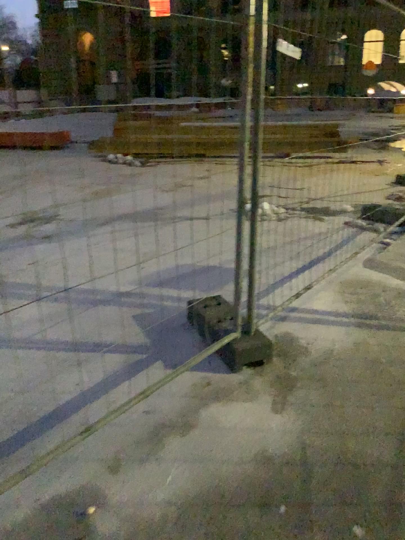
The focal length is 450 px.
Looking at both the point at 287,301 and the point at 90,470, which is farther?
the point at 287,301

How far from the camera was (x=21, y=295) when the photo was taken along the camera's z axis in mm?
3326

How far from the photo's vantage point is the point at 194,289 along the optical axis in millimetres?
3248

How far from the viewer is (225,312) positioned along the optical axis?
270cm

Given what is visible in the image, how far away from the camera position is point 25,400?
215 cm

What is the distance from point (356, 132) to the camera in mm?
3234

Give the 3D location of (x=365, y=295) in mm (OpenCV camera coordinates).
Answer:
(1205, 231, 3309)

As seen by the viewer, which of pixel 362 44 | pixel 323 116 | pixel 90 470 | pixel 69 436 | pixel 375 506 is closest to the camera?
pixel 375 506

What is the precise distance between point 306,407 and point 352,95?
2125 mm

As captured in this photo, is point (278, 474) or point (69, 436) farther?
point (69, 436)

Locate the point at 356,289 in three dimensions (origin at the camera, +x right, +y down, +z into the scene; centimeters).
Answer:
(118, 19, 341)

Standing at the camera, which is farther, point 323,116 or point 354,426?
point 323,116

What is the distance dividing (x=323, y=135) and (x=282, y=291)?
1146 millimetres

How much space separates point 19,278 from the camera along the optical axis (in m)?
3.54

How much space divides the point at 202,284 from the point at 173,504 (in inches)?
73.1

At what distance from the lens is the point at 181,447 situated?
1860 mm

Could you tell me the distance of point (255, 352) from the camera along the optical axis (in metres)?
2.42

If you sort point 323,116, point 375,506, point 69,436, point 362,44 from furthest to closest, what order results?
point 362,44 → point 323,116 → point 69,436 → point 375,506

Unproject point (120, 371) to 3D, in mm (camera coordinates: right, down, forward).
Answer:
(-422, 556, 2328)

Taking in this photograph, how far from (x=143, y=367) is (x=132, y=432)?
47 centimetres

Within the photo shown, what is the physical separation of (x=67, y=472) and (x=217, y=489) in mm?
578

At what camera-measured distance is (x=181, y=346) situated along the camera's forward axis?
2.57 m

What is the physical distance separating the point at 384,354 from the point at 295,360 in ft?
1.72
